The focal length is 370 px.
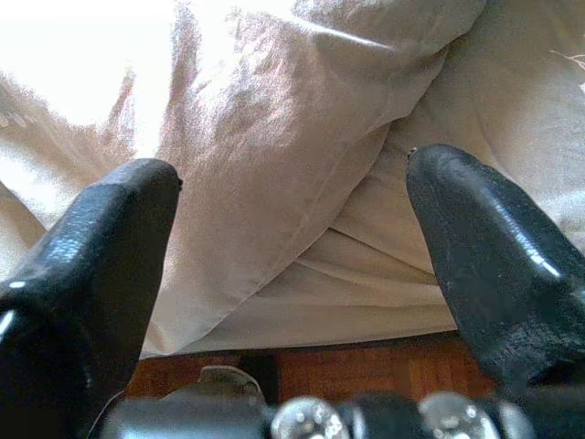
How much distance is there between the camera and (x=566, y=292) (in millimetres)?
52

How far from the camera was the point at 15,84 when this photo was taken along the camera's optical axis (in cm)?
16.9

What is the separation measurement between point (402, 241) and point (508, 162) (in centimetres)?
10.1

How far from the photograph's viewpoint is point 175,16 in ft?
0.530

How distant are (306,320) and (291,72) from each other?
7.15 inches

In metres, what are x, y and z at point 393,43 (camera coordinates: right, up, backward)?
(0.055, 0.091, -0.192)

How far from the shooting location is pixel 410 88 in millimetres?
221

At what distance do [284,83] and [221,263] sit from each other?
0.307 feet

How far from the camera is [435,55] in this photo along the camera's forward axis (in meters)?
0.235

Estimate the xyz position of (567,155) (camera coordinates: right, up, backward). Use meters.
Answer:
(0.204, 0.045, -0.266)

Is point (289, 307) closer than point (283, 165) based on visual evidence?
No

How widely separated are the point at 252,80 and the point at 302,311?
0.565ft

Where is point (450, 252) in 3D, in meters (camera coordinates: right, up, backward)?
(0.034, -0.008, -0.078)

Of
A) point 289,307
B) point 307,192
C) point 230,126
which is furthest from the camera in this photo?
point 289,307

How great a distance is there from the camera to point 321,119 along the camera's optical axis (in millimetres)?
174

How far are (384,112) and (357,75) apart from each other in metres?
0.032

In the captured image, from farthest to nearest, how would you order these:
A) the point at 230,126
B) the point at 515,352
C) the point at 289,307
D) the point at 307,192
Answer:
the point at 289,307
the point at 307,192
the point at 230,126
the point at 515,352

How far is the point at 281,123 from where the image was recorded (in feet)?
0.539

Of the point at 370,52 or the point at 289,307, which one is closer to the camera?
the point at 370,52

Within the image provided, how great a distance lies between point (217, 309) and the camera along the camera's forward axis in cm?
21.6

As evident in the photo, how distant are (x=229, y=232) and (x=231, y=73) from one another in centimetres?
7.3

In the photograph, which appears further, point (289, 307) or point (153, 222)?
point (289, 307)

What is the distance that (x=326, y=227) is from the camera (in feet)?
0.766
